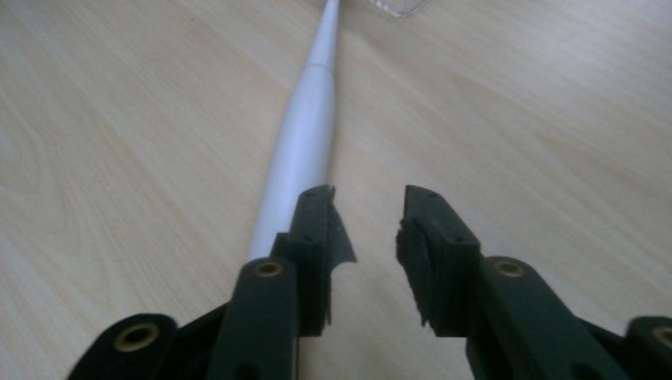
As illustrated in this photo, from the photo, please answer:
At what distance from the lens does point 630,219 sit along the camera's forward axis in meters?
0.14

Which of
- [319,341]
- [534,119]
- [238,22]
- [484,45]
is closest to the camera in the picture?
[319,341]

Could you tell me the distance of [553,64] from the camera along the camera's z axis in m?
0.18

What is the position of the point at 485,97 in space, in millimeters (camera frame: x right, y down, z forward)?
(76, -47, 174)

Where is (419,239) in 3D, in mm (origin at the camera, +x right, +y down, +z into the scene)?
(21, 12, 85)

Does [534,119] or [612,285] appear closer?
[612,285]

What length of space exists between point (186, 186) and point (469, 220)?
0.435 feet

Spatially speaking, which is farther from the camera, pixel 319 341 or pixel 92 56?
pixel 92 56

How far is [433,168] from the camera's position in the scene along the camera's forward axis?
160mm

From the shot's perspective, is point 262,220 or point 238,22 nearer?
point 262,220

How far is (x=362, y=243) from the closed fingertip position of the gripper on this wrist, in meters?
0.04

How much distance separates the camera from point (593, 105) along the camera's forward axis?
16.8cm

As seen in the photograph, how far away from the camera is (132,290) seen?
14.8 cm

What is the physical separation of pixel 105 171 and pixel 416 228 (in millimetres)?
163

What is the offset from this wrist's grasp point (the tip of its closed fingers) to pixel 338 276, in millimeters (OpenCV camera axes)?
(-8, 30, 32)

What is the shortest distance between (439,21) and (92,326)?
0.753 ft

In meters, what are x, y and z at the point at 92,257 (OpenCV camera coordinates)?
(-0.110, 0.031, 0.156)

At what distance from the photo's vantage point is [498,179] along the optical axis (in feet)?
0.51

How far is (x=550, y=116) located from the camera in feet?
0.55

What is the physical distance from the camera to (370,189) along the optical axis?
0.521ft

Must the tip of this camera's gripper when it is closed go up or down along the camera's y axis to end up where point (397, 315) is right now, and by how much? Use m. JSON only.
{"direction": "down", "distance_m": 0.044}

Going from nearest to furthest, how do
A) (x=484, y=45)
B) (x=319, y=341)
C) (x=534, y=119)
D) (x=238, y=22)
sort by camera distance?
(x=319, y=341)
(x=534, y=119)
(x=484, y=45)
(x=238, y=22)

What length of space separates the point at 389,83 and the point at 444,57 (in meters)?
0.03

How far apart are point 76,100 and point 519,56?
0.804ft

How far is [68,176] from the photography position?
0.569 feet

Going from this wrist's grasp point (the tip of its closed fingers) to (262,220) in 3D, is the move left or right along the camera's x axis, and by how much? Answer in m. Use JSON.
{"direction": "left", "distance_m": 0.039}

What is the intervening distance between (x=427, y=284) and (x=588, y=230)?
4.24 inches
